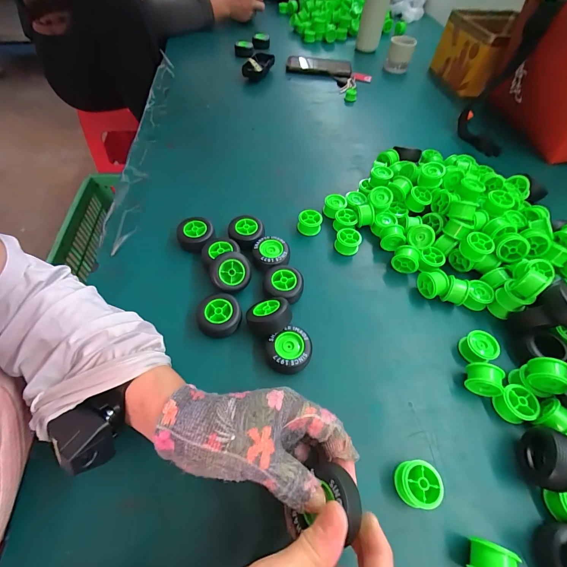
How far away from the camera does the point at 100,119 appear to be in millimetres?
1157

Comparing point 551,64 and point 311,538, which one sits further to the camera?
point 551,64

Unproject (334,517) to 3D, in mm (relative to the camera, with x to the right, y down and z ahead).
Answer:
(31, 141, 178)

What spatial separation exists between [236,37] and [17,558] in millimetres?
1233

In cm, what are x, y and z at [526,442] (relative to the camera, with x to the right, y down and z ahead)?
(22.9, 15.0, 27.8)

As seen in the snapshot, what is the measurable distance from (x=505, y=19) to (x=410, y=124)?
38.8cm

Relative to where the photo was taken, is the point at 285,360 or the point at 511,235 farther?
the point at 511,235

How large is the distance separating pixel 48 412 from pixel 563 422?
0.45 m

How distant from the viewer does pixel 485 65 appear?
0.66 meters

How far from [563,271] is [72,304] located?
0.57 metres

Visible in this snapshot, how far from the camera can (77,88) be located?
96.5 centimetres

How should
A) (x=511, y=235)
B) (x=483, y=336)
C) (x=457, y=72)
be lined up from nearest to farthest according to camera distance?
(x=483, y=336)
(x=511, y=235)
(x=457, y=72)

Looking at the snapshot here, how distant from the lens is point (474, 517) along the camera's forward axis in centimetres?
25.7

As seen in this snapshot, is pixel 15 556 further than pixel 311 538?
Yes

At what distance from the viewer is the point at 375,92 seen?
2.501 feet

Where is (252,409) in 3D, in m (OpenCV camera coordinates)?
(-0.022, 0.091, 0.214)

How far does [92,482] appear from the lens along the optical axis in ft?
0.81

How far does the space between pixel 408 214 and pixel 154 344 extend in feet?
1.27

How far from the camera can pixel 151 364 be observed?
242mm

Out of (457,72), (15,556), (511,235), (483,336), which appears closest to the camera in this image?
(15,556)

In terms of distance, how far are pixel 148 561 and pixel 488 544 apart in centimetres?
26.3

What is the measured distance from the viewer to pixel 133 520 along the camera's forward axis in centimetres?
24.4

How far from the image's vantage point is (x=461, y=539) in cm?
24.6
